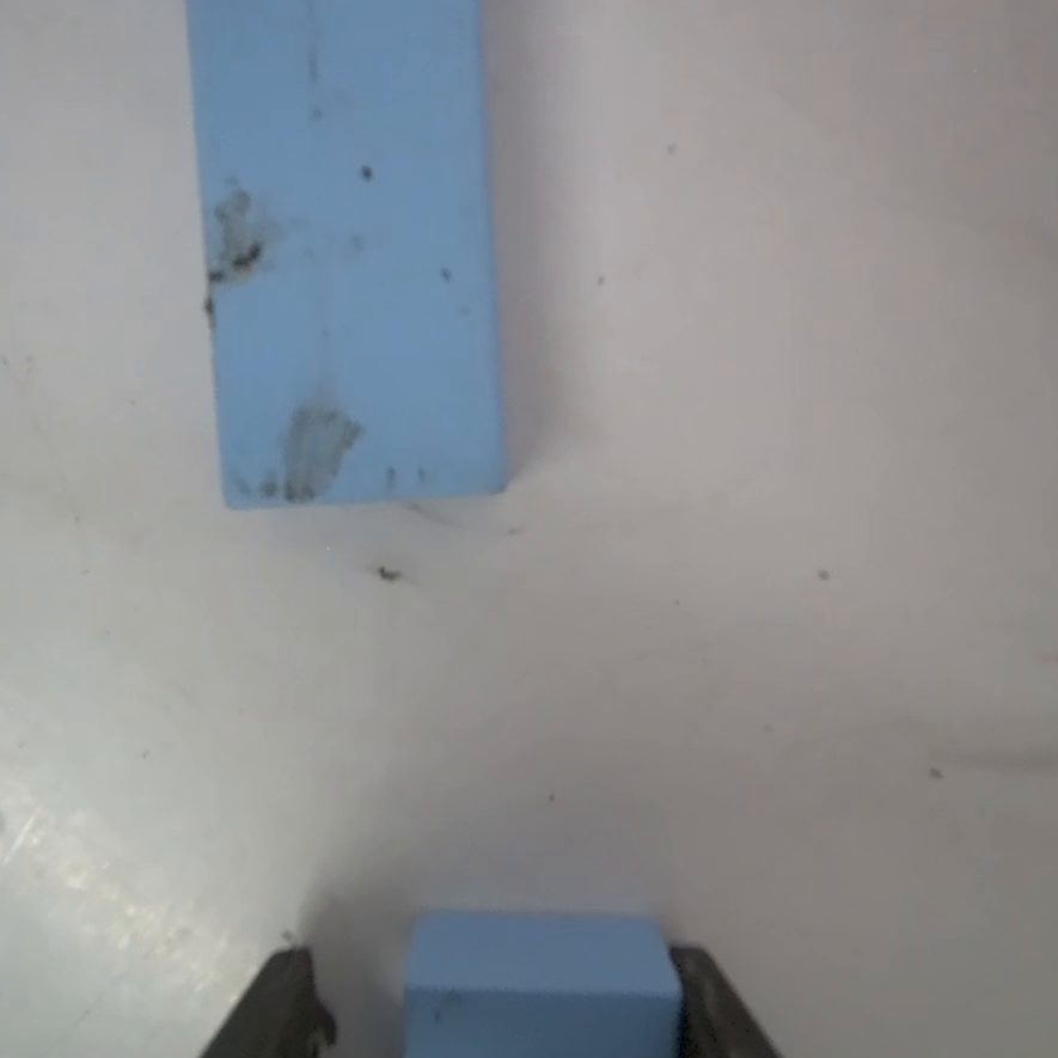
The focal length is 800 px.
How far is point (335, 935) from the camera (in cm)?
9.9
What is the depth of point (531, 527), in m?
0.09
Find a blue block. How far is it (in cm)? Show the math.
Position in the image: (335, 48)
Endpoints: (201, 185), (485, 169)
Span in the image = √((485 − 201)² + (185 − 169)²) = 284 px
Physical span ≈ 2.8 cm
Depth = focal length × physical span / span in the image = 800 × 2.8 / 284 = 7.9 cm
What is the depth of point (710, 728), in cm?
9.6
